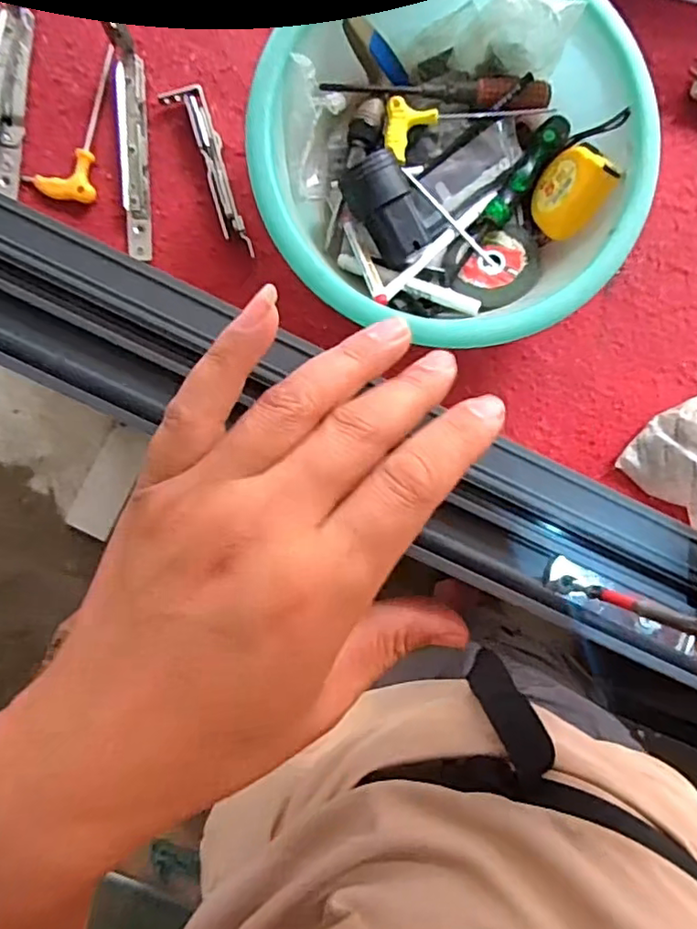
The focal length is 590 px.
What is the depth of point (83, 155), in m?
0.54
